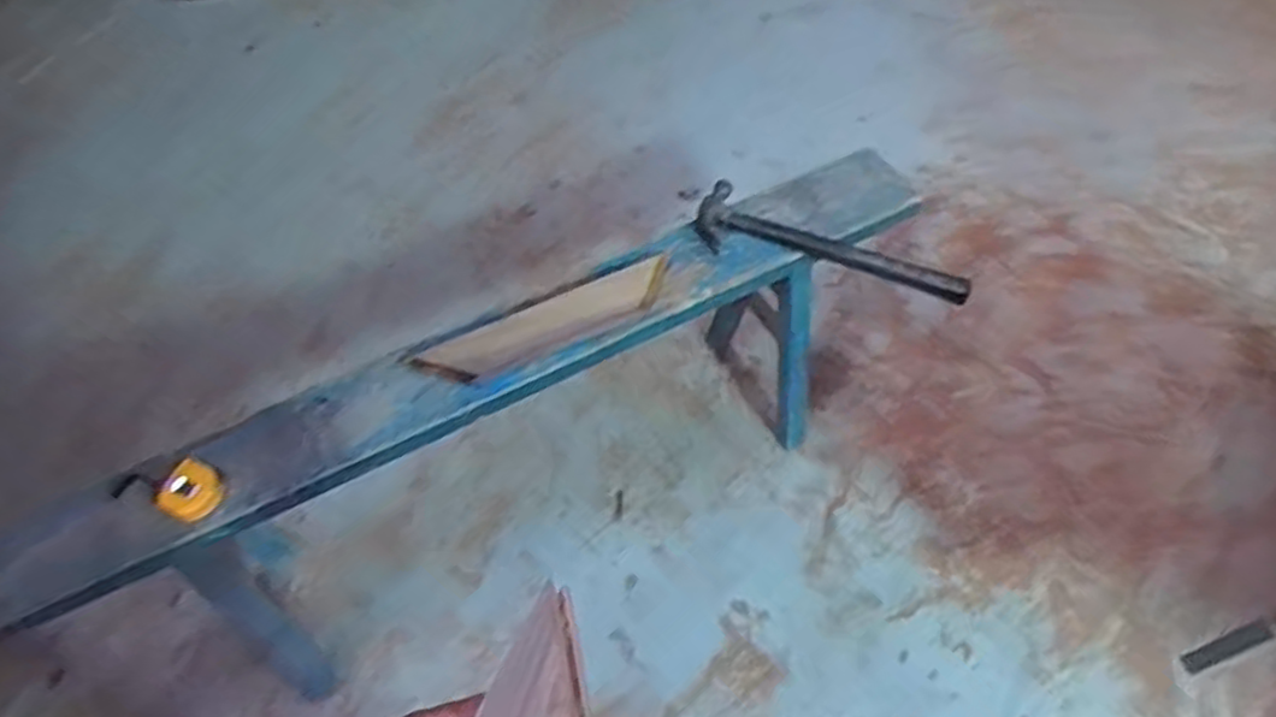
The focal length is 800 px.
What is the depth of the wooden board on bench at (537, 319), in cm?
113.5
